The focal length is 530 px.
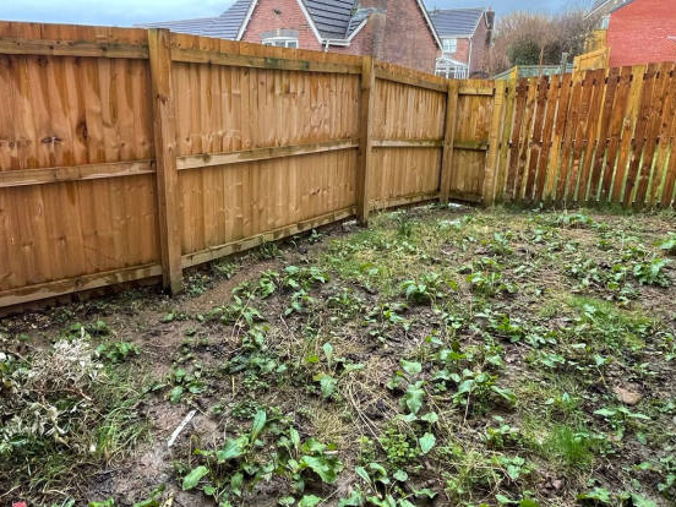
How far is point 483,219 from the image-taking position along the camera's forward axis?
681 centimetres

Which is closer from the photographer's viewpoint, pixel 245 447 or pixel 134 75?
pixel 245 447

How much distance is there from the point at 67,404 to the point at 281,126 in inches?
129

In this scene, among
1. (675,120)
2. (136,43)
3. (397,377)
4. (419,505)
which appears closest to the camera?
(419,505)

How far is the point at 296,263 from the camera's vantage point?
490cm

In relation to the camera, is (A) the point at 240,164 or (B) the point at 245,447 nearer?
(B) the point at 245,447

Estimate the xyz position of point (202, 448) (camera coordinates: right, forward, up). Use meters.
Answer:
(-0.61, 2.37, -0.88)

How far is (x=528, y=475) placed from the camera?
2248 millimetres

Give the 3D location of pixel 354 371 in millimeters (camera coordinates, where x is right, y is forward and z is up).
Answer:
(90, 3004, -664)

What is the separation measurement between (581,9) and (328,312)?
4066cm

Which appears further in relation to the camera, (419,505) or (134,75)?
(134,75)

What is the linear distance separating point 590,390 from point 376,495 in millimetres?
1441

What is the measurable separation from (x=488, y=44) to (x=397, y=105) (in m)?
37.5

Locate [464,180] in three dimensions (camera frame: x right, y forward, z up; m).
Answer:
(1.93, 8.27, 1.11)

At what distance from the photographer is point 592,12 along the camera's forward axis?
112 feet

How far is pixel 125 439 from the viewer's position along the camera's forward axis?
7.92 feet

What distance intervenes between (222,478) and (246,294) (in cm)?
201

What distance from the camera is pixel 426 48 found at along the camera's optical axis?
2538 centimetres

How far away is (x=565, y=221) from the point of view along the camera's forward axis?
6284mm

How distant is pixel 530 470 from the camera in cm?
226

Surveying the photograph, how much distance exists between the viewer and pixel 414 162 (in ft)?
24.8

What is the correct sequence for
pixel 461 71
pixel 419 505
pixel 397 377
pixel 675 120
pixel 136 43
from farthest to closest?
pixel 461 71
pixel 675 120
pixel 136 43
pixel 397 377
pixel 419 505

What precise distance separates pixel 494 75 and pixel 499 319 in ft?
103
